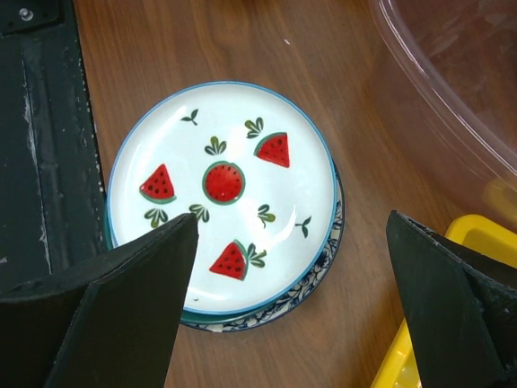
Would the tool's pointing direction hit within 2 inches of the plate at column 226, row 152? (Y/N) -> N
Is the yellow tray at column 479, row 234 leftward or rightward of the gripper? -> Confirmed: right.
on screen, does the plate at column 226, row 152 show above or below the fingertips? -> In the image, the plate at column 226, row 152 is above the fingertips.
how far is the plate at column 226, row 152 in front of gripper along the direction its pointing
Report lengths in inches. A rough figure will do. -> Close to 6 inches.
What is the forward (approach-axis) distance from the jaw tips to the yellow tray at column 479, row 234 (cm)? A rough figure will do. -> Something like 7 centimeters.
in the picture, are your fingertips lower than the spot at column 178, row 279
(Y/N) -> N.
